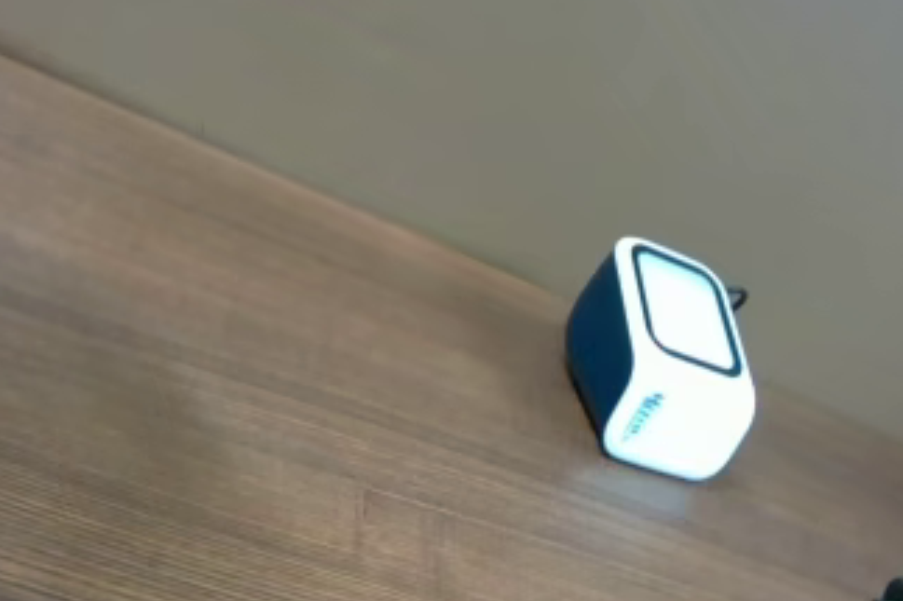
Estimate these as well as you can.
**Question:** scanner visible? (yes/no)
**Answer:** Yes

